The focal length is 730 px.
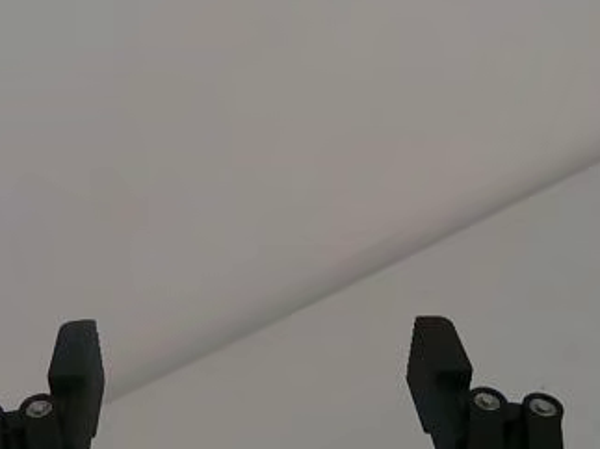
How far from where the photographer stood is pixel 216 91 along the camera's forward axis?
348mm

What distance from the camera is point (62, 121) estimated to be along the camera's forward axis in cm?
30.3

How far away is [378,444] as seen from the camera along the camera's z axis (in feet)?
0.934

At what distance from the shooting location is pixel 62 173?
310mm

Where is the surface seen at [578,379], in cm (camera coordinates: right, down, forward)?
(11.1, 6.2, 30.1)

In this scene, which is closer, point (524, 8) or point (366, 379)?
point (366, 379)

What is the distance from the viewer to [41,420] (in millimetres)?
134

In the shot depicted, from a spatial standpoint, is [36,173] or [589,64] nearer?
[36,173]

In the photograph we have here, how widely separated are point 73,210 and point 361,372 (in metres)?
0.145

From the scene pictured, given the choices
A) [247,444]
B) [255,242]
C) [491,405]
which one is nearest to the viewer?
[491,405]

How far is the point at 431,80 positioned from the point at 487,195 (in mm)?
97

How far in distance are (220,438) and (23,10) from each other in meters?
0.186

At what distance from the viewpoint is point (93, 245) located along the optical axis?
12.91 inches

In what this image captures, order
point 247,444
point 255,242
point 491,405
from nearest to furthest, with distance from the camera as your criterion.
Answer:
point 491,405 < point 247,444 < point 255,242

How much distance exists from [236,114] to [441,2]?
0.466 feet

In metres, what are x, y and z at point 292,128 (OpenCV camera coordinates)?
(-0.005, -0.049, 0.385)

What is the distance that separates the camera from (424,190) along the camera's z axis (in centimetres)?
46.2

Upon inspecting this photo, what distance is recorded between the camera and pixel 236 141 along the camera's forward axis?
364mm

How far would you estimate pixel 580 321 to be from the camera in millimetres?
333

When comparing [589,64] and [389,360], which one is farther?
[589,64]

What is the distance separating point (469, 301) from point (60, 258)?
19.0 centimetres

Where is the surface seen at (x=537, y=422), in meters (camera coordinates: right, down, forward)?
(0.042, 0.035, 0.133)

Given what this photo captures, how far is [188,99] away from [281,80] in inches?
2.13
